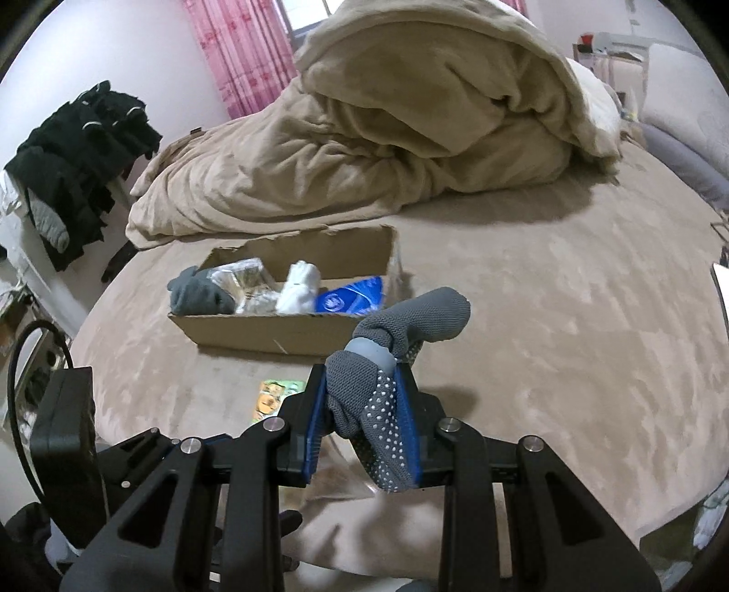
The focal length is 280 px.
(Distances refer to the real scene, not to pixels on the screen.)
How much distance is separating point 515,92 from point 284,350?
16.75 inches

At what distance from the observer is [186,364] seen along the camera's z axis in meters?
0.31

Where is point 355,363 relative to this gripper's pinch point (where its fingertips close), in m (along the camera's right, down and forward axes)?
(-0.003, -0.010, -0.016)

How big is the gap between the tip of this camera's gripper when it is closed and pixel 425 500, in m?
0.12

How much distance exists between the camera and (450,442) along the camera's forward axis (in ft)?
0.23

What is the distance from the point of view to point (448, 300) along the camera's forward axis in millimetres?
128

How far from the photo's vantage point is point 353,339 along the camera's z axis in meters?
0.12

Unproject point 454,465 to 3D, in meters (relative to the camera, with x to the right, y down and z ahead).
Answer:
(0.024, 0.043, 0.061)

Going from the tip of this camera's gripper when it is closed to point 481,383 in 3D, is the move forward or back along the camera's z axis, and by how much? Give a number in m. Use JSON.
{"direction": "forward", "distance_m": 0.082}

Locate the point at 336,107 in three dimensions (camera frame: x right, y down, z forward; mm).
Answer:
(-38, -310, 378)

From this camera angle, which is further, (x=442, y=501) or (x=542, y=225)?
(x=542, y=225)

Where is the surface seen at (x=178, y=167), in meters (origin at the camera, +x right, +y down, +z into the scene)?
(-0.501, -0.364, 0.595)

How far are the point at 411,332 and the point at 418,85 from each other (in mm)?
296

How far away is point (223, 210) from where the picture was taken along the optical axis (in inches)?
19.88

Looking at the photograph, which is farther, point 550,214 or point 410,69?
point 550,214

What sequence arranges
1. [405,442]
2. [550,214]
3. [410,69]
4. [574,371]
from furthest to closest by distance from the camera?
[550,214] > [410,69] > [574,371] > [405,442]

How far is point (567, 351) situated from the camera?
20.2cm

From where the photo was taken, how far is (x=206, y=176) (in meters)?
0.50

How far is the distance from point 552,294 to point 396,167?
0.988 feet

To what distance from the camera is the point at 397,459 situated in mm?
93

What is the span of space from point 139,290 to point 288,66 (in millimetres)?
2603

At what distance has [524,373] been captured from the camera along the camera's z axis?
0.20m

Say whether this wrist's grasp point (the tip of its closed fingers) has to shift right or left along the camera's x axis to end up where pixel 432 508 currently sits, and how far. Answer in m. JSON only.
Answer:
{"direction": "right", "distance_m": 0.051}

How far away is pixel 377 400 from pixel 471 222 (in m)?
0.34

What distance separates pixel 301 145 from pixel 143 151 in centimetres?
170.3

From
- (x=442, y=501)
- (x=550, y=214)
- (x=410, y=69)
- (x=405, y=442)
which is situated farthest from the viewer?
(x=550, y=214)
